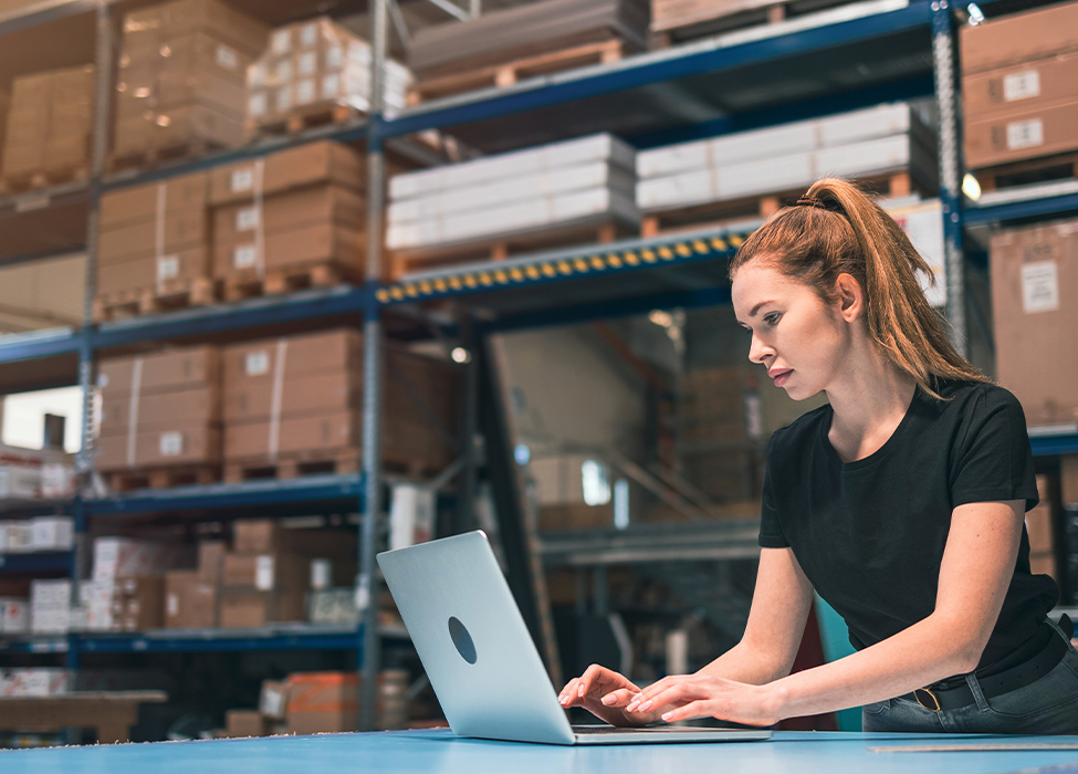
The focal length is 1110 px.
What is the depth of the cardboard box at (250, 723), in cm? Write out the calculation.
Opposite edges: (225, 723), (268, 722)
True size ≈ 24.6 cm
Size in pixels = √((268 − 225)² + (723 − 722)²) = 43 px
Depth = focal length × true size ÷ size in pixels = 1110 × 24.6 ÷ 43 = 635.0 cm
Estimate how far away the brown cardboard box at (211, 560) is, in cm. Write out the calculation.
Opposite edges: (214, 540), (209, 583)
True size ≈ 25.4 cm
Size in pixels = √((214 − 209)² + (583 − 540)²) = 43 px
Depth = focal length × true size ÷ size in pixels = 1110 × 25.4 ÷ 43 = 655.7 cm
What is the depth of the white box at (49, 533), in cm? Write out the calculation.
Opposite edges: (31, 532), (73, 532)
True size ≈ 27.3 cm
Size in pixels = 73 − 31 = 42 px
Depth = focal length × true size ÷ size in pixels = 1110 × 27.3 ÷ 42 = 721.5 cm
